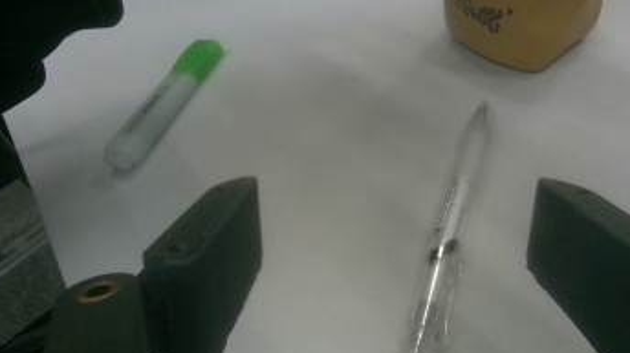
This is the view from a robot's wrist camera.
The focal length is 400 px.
Operator: Give me the range from the camera to the green-capped marker. [meters]
Robot: 0.267 m
Operator: Can you estimate how wide the green-capped marker actually is (meters)?
Robot: 0.024 m
Operator: Looking at this picture, how long is the green-capped marker (meters)?
Robot: 0.122 m
